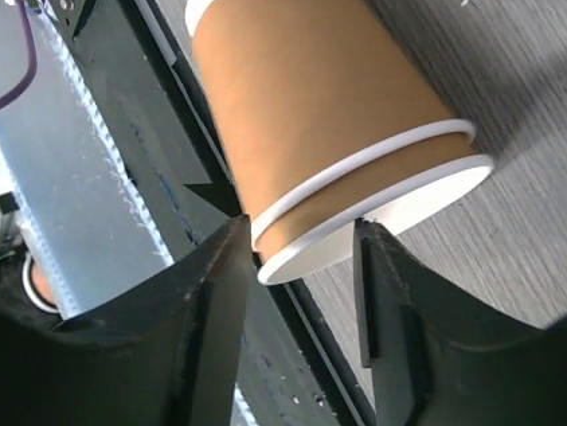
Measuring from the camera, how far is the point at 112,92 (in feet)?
1.330

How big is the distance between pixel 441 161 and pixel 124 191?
1.204 feet

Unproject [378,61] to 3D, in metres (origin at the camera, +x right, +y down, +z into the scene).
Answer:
(0.029, -0.047, 0.159)

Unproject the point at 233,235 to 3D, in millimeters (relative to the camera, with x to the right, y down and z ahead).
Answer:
(-12, 5, 129)

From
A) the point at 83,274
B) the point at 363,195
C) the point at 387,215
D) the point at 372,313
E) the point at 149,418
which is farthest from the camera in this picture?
the point at 83,274

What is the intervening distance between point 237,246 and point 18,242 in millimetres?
927

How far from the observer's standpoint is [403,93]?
154 millimetres

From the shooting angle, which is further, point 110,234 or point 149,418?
point 110,234

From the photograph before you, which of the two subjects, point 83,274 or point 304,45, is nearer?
point 304,45

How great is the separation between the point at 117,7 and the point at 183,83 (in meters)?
0.072

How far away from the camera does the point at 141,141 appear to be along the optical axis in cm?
39.9

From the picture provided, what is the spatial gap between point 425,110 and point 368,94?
0.018 m

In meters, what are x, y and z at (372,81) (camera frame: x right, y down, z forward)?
(0.027, -0.039, 0.154)

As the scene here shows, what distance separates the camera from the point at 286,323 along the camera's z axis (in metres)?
0.350

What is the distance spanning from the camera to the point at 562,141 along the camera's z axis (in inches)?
6.67

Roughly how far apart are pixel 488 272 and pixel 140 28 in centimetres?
27.5

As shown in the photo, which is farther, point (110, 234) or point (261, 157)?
point (110, 234)

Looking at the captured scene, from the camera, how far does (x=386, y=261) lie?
0.109 metres

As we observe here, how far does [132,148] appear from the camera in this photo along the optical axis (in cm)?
41.5

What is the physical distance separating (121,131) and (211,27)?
0.259 metres

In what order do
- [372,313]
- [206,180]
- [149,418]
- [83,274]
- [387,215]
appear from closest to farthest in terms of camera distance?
[149,418] → [372,313] → [387,215] → [206,180] → [83,274]

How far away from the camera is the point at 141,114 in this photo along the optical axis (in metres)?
0.385

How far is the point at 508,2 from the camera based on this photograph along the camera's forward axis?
16.4 cm
